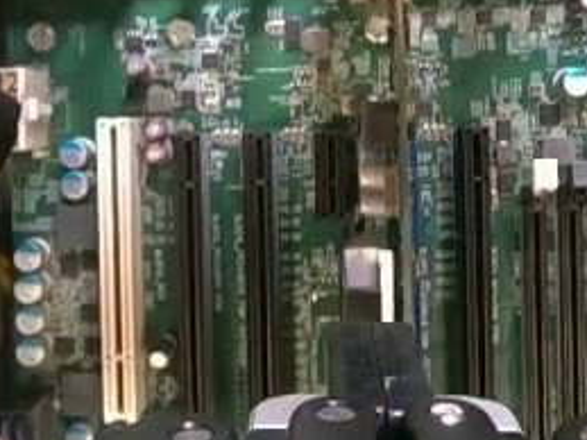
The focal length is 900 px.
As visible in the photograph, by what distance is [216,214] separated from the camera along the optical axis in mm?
268

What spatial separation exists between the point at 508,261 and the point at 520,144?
35 millimetres

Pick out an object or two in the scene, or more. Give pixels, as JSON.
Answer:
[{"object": "gpu", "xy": [366, 295]}]

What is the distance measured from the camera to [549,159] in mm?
245

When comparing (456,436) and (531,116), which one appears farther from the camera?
(531,116)

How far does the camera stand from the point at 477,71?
0.856 feet

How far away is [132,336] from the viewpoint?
260 millimetres

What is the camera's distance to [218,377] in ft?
0.888

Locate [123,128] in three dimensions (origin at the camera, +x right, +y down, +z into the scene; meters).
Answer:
(-0.048, -0.026, 0.254)

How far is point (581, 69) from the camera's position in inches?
10.04

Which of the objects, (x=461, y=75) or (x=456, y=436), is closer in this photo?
(x=456, y=436)

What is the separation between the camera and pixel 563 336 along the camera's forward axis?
266mm

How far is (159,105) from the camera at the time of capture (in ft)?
0.867

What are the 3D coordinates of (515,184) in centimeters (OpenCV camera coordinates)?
(6.6, -1.1, 26.4)

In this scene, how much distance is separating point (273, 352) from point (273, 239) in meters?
0.033

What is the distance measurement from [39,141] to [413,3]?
117 mm

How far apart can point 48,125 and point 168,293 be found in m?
0.062
